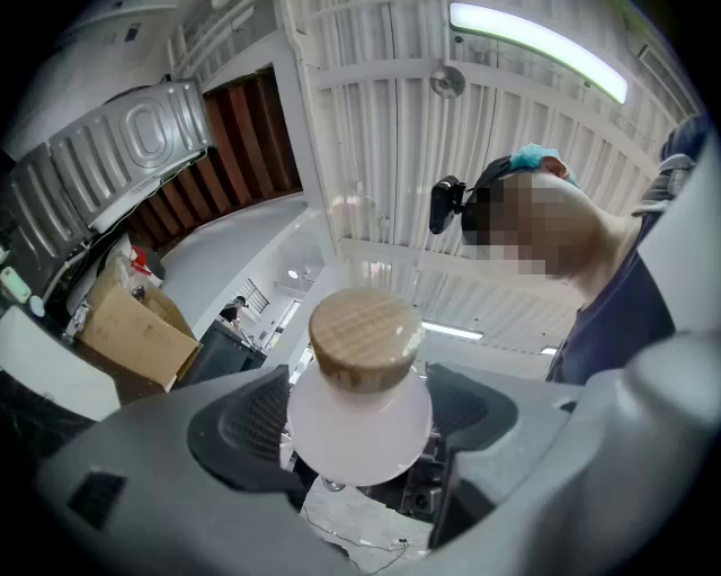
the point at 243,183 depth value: 140.0 centimetres.
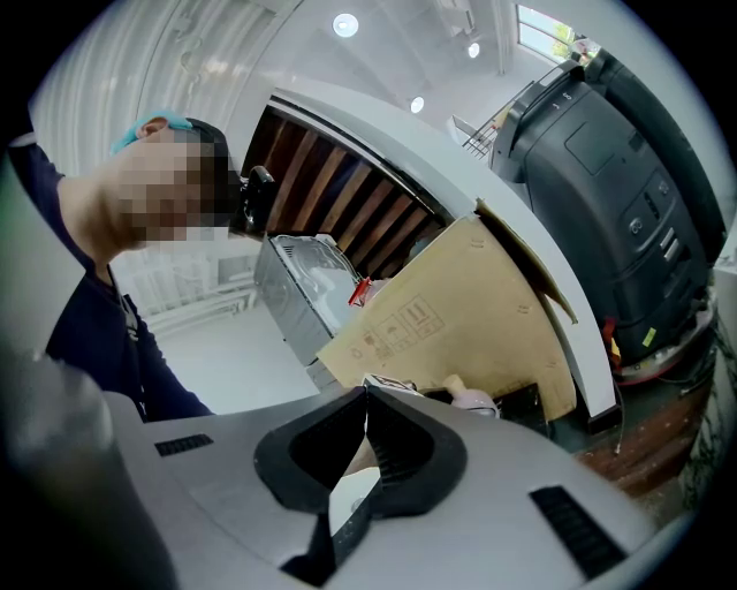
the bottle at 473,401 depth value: 21.7 centimetres.
